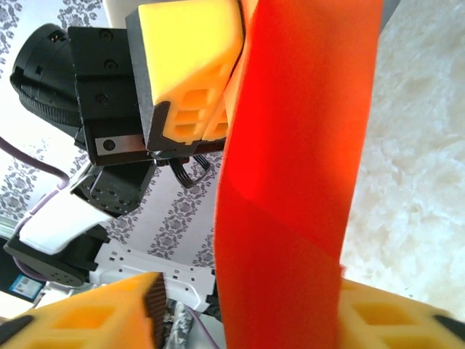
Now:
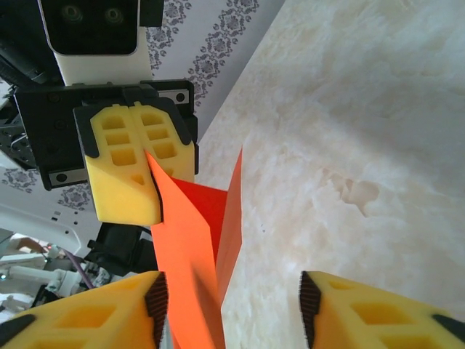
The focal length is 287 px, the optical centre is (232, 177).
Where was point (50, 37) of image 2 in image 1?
moved
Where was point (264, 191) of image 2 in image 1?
[400, 251]
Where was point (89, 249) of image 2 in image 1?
[208, 304]
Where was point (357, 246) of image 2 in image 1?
out of view
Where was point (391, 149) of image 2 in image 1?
out of view
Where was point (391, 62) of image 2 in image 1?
out of view
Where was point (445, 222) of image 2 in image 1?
out of view
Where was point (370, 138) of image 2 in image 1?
out of view
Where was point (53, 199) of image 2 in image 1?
[147, 243]
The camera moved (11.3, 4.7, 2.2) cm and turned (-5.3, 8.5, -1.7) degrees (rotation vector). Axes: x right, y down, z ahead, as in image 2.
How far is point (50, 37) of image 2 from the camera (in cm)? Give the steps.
In image 1: it moved, so can't triangulate
Depth ≈ 13.6 cm
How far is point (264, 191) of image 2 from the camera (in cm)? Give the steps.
In image 1: (400, 251)
Lens distortion: small
With the camera's turn undone = (400, 251) rotated by (5.3, -8.5, 1.7) degrees = (343, 223)
Disparity in x = 343 − 264 = 79 px
Pixels from centre = 343 − 232 = 111 px
Depth = (focal length × move right − pixels from centre × move ahead) ÷ disparity = (287 × 11.3 − 111 × 2.2) ÷ 79 = (3243.1 − 244.2) ÷ 79 = 2998.9 ÷ 79 = 38.0 cm
